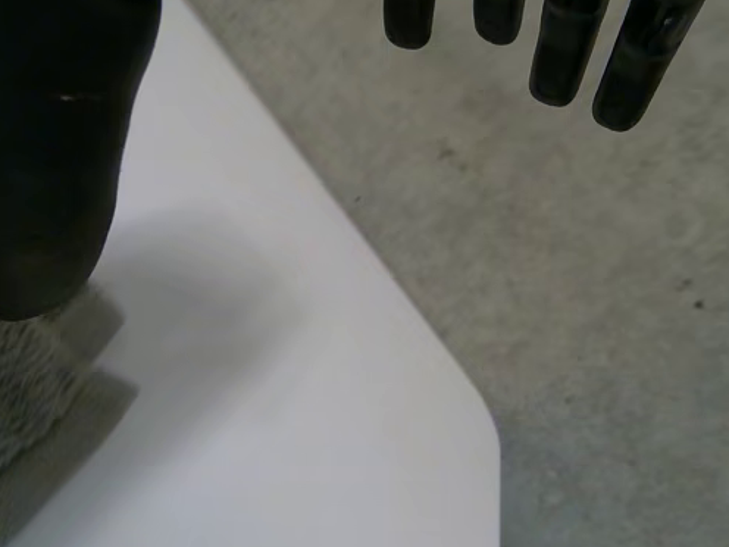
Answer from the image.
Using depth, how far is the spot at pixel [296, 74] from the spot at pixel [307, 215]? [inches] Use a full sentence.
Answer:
The 3D distance between the spot at pixel [296, 74] and the spot at pixel [307, 215] comes to 5.4 in.
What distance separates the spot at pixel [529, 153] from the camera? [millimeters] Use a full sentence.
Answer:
The camera sees the spot at pixel [529, 153] at a depth of 476 mm.
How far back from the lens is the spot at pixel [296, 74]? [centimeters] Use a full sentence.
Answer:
The spot at pixel [296, 74] has a depth from the camera of 49.9 cm.
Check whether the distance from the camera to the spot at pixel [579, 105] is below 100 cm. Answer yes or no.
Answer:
Yes.
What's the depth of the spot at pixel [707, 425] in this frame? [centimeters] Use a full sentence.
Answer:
The range from the camera to the spot at pixel [707, 425] is 51.9 cm.
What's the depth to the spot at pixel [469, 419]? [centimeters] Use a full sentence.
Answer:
The depth of the spot at pixel [469, 419] is 49.9 cm.
